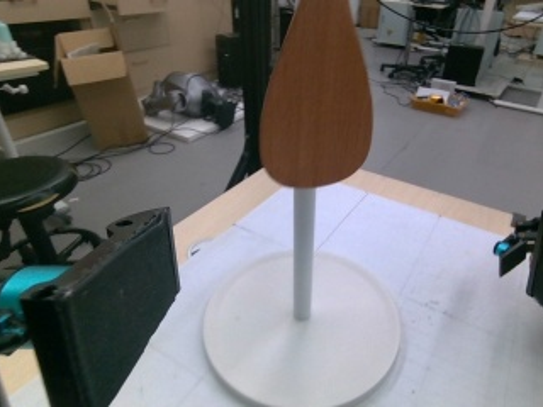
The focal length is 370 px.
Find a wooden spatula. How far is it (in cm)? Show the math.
Location: (316, 117)
Edges: (267, 94), (369, 94)
Span in the image = 369 - 267 = 102 px
Real span ~ 6.3 cm
Depth = focal length * real span / span in the image = 370 * 6.3 / 102 = 22.9 cm
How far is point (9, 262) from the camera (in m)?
1.25
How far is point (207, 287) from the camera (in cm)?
43.7
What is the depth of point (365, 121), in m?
0.24
